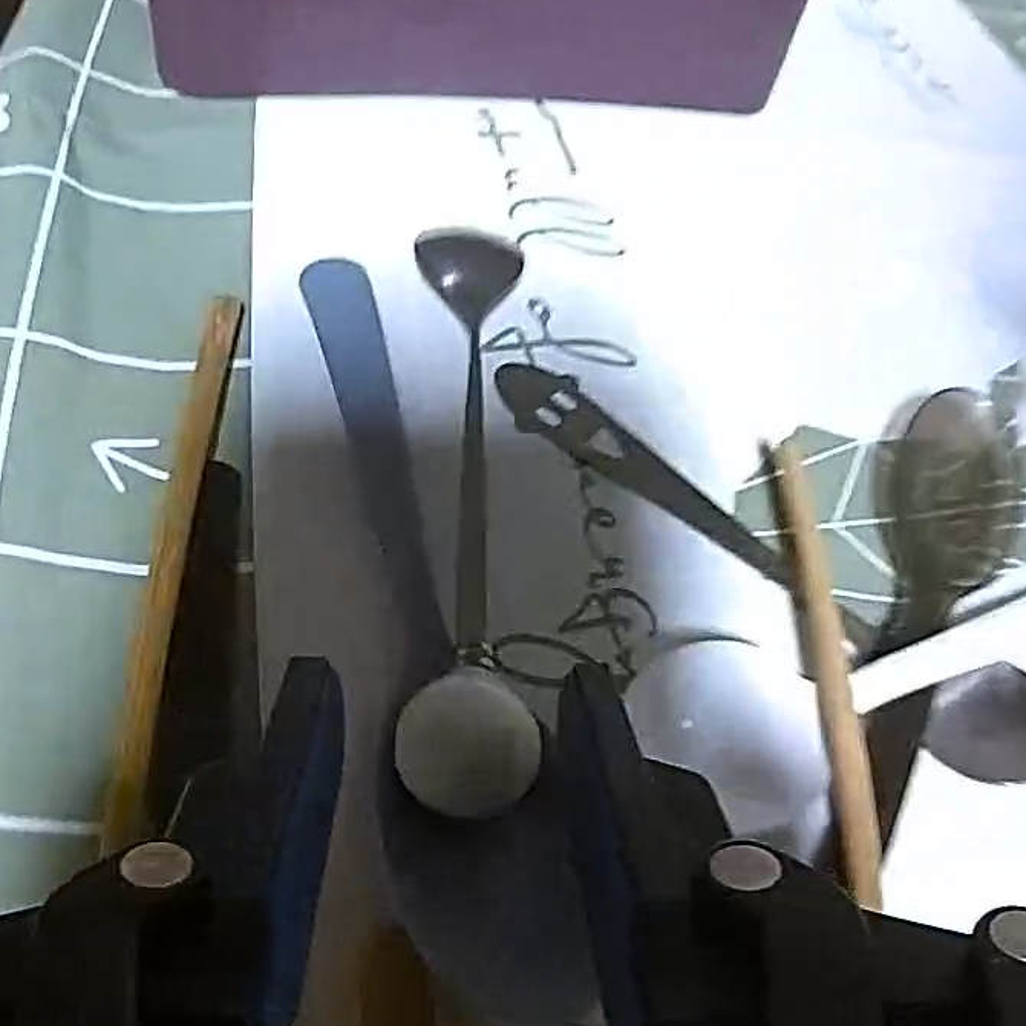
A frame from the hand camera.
Give a pixel on a grey ball-ended utensil, and its distance along the optical axis in centimeters. -> (467, 748), 14.2 cm
Locate a dark spoon and estimate the distance from the camera (centimeters). -> (472, 277), 21.1 cm
Where in the image can you see a chopstick? -> (826, 646)
